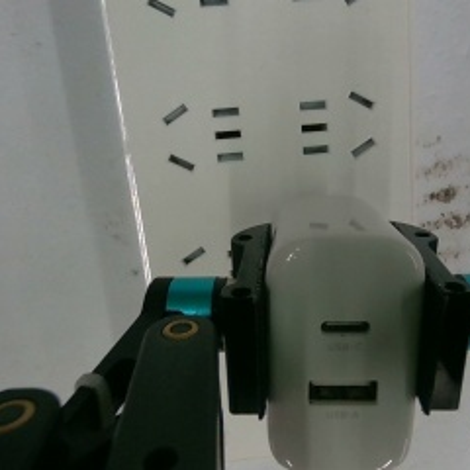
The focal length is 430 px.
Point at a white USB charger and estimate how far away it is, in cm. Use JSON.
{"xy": [345, 339], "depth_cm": 8.0}
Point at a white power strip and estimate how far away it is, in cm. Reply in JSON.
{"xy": [263, 126], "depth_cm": 12.3}
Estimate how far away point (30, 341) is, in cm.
16.1
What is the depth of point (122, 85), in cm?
11.8
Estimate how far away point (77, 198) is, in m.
0.151
